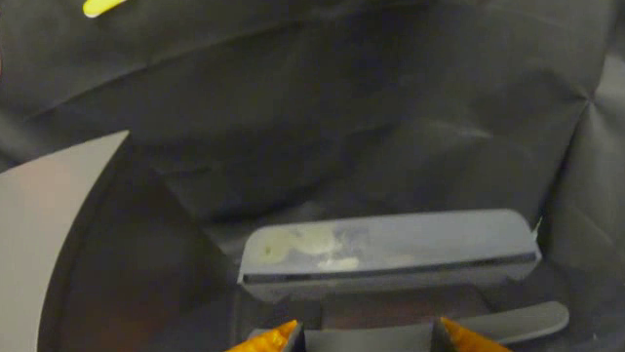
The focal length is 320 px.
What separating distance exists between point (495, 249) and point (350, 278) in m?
0.172

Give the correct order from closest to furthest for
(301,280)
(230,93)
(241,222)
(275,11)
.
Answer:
(301,280) → (275,11) → (230,93) → (241,222)

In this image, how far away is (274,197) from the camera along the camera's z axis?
2.875 ft

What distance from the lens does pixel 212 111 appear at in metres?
0.629

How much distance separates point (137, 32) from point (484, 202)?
2.963ft

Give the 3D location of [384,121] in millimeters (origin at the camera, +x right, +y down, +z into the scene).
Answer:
(156, -142, 693)

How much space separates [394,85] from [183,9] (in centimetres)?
44.3

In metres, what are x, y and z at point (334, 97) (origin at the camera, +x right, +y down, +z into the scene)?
(0.040, -0.186, 0.637)

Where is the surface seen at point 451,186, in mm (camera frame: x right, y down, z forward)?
(362, 27, 780)

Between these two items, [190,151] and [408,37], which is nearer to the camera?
[408,37]

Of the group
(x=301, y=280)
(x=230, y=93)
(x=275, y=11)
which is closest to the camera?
(x=301, y=280)

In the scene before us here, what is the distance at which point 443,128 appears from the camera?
67.4cm

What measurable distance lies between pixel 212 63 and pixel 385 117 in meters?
0.387

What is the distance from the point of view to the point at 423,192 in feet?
2.701

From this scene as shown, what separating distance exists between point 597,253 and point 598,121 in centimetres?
33.3

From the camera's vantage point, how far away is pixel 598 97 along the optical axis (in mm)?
428

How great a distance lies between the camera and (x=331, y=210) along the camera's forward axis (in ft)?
3.030

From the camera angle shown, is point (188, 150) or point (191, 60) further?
point (188, 150)

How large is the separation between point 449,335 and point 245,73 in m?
0.579

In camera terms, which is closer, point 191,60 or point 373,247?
point 373,247

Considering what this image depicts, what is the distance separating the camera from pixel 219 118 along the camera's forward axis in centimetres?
64.5

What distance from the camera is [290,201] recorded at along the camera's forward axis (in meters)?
0.903

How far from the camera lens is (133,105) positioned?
0.582 meters
